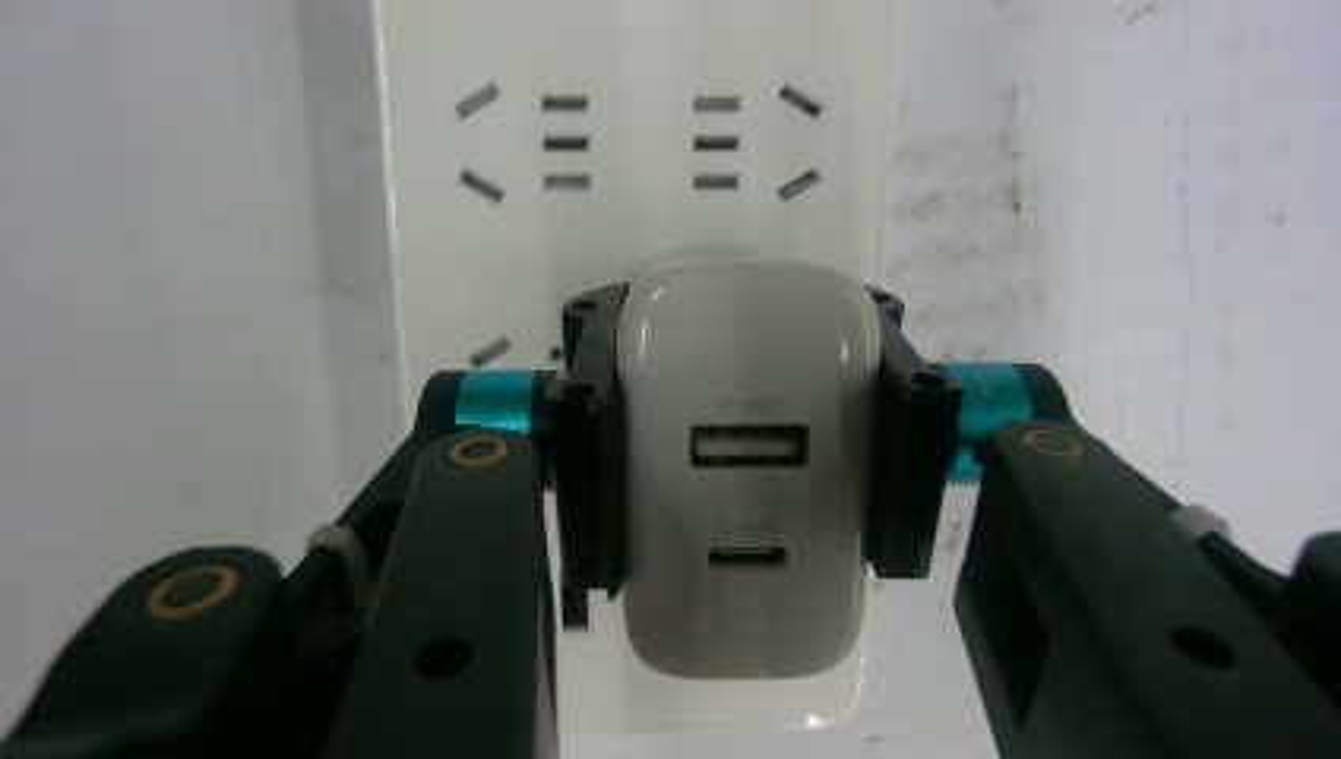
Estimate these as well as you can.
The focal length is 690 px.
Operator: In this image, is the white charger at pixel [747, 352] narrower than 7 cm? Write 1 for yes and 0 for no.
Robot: 1
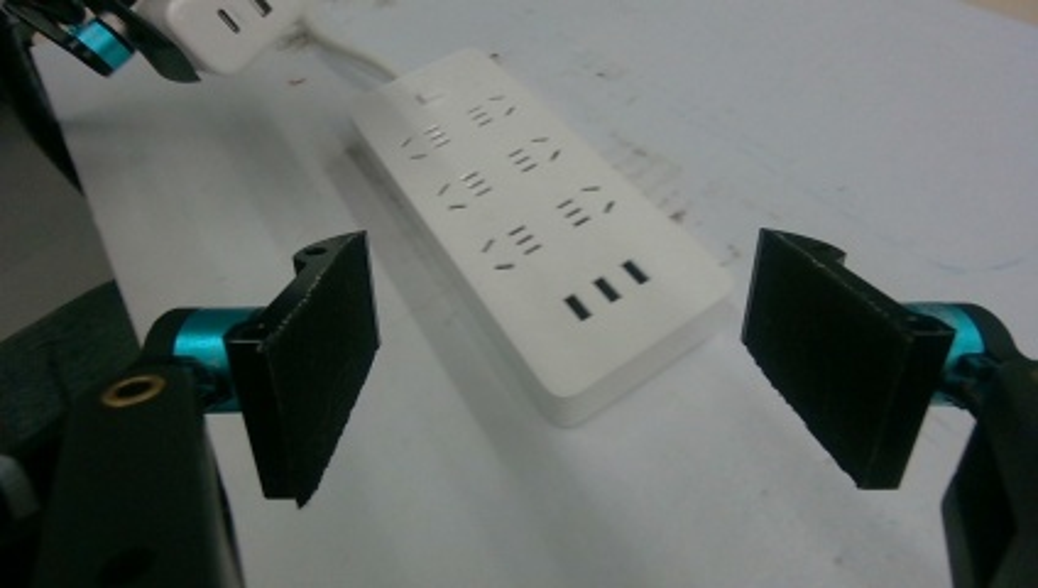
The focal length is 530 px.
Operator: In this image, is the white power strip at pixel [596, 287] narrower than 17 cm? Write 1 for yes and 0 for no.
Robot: 1
